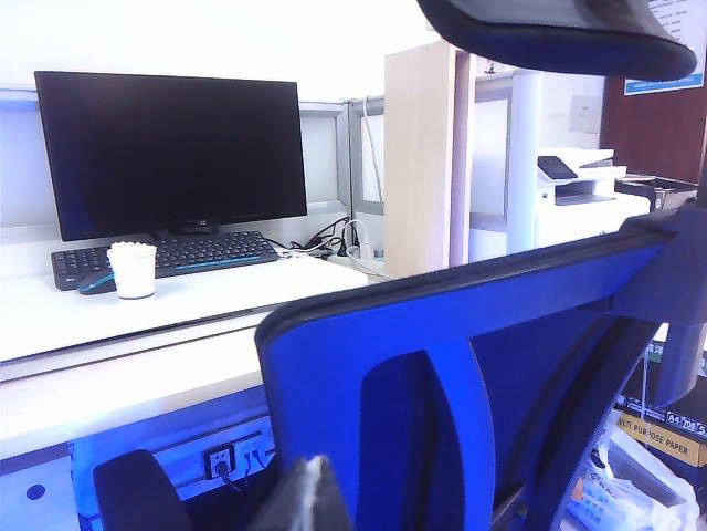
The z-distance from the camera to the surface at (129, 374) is 0.74 meters.
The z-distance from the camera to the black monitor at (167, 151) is 1.15 meters.
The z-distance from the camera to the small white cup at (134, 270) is 0.88 meters.
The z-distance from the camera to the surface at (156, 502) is 0.61 meters.
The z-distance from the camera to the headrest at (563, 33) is 0.29 meters.
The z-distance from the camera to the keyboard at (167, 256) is 1.12 meters.
